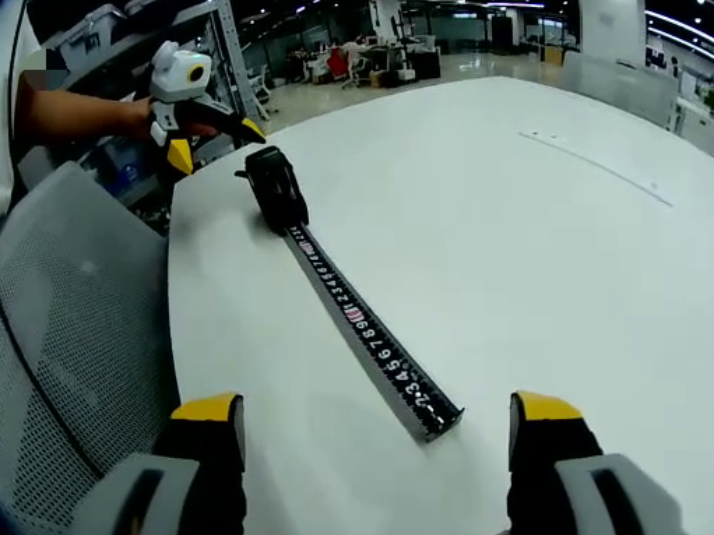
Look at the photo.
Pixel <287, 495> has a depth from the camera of 13.6 cm.
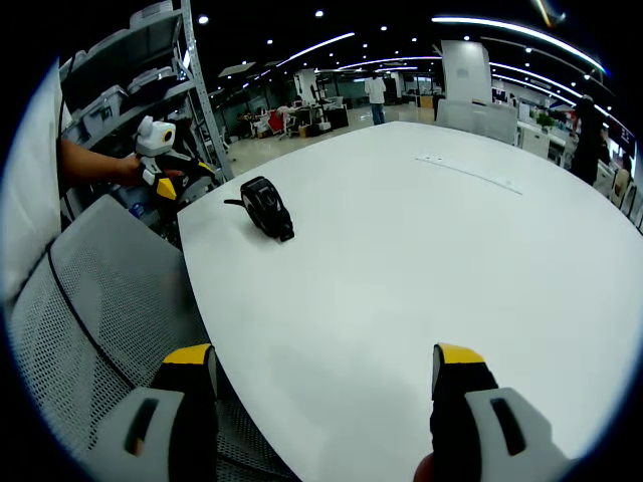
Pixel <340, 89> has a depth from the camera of 510.3 cm.
